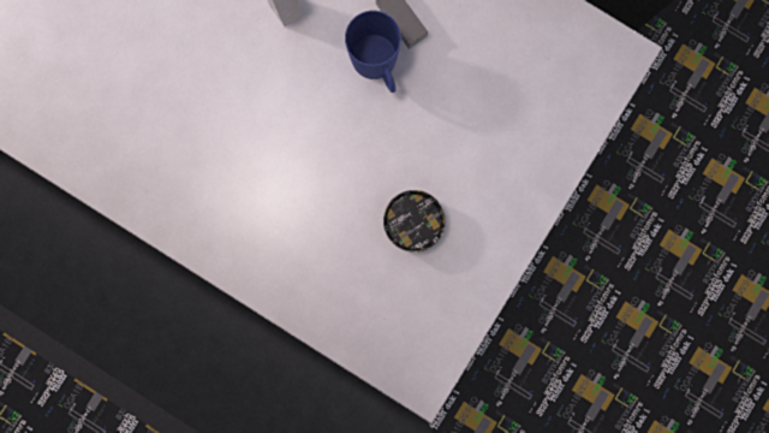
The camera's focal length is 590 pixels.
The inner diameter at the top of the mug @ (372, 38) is 0.090 m.
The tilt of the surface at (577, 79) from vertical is 90°.
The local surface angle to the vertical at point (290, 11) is 0°.
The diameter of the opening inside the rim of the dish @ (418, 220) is 0.106 m.
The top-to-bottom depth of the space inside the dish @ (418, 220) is 0.026 m.
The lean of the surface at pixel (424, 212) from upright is 90°.
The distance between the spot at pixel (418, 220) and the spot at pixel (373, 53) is 0.317 m.
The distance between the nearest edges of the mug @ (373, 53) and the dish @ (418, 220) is 0.172 m.
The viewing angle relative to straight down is 3°.
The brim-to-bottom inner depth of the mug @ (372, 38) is 0.097 m.
